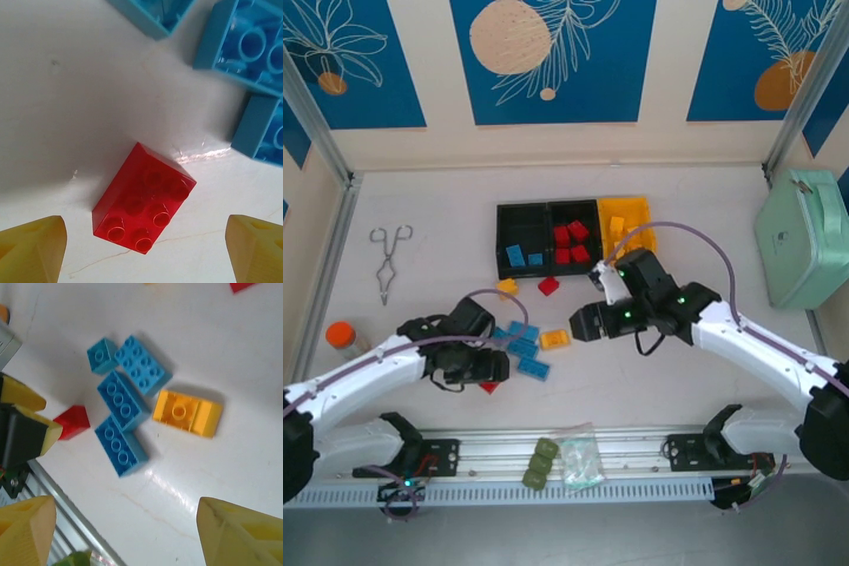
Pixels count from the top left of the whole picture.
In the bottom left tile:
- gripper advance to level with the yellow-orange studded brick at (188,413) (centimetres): 12.5
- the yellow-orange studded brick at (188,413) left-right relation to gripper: right
